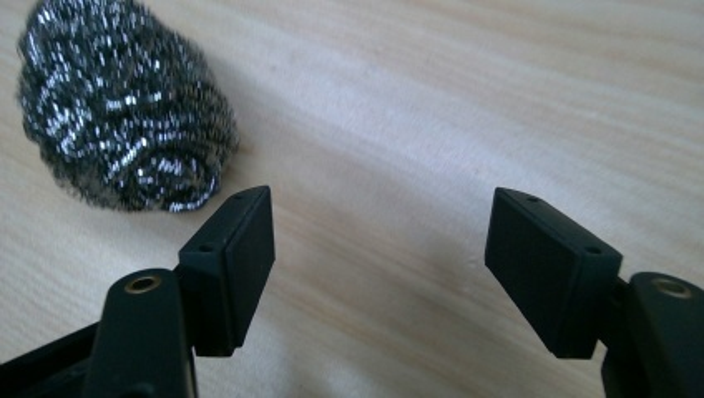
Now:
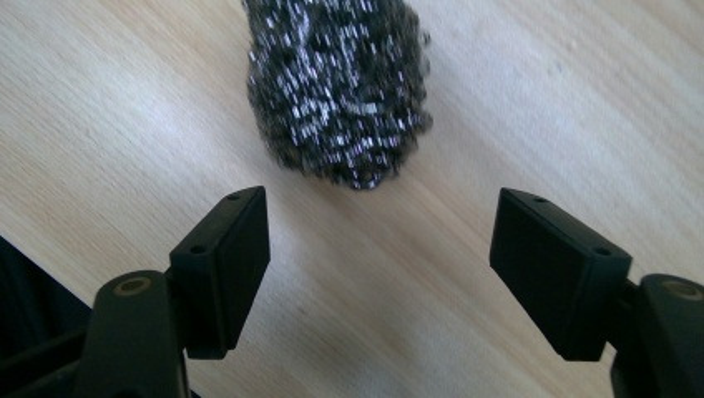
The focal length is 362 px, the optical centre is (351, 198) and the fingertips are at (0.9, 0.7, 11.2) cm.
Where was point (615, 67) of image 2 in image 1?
[423, 56]
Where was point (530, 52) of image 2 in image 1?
[343, 64]
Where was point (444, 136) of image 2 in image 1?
[285, 154]
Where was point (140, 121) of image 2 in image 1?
out of view
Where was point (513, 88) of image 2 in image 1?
[338, 96]
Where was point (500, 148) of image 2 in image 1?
[342, 149]
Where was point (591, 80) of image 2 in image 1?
[406, 71]
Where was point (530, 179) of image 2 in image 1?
[382, 171]
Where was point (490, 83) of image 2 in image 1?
[316, 98]
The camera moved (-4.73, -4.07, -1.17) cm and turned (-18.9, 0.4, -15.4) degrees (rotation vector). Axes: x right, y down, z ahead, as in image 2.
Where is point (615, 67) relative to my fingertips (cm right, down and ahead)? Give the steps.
In image 1: (423, 56)
Lens distortion: small
Without the rotation = (423, 56) rotated by (18.9, -0.4, 15.4) degrees = (495, -75)
Shift in y = -75 - 67 = -142 px
Pixels from centre = -75 - 198 = -273 px
Depth = (focal length · move down - pixels from centre · move ahead) / shift = (362 · (-4.07) - (-273) · (-1.17)) / (-142) = (-1473.34 - 319.41) / (-142) = -1792.75 / (-142) = 12.6 cm
Right of the camera = (x - centre x) · depth / focal length = (615 - 351) · 12.6 / 362 = 9.2 cm
Down from the camera = (y - centre y) · depth / focal length = (67 - 198) · 12.6 / 362 = -4.6 cm
Offset = (right, down, depth) - fingertips = (9.2, -4.6, 12.6) - (0.9, 0.7, 11.2) = (8.3, -5.3, 1.4) cm
Between the fingers? no
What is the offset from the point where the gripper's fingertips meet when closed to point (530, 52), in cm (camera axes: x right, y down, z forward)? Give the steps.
In image 1: (343, 64)
Lens distortion: small
Without the rotation = (343, 64) rotated by (18.9, -0.4, 15.4) degrees = (400, -93)
Shift in y = -93 - 52 = -145 px
Pixels from centre = -93 - 198 = -291 px
Depth = (focal length · move down - pixels from centre · move ahead) / shift = (362 · (-4.07) - (-291) · (-1.17)) / (-145) = (-1473.34 - 340.47) / (-145) = -1813.81 / (-145) = 12.5 cm
Right of the camera = (x - centre x) · depth / focal length = (530 - 351) · 12.5 / 362 = 6.2 cm
Down from the camera = (y - centre y) · depth / focal length = (52 - 198) · 12.5 / 362 = -5.0 cm
Offset = (right, down, depth) - fingertips = (6.2, -5.0, 12.5) - (0.9, 0.7, 11.2) = (5.3, -5.7, 1.3) cm
Between the fingers? no
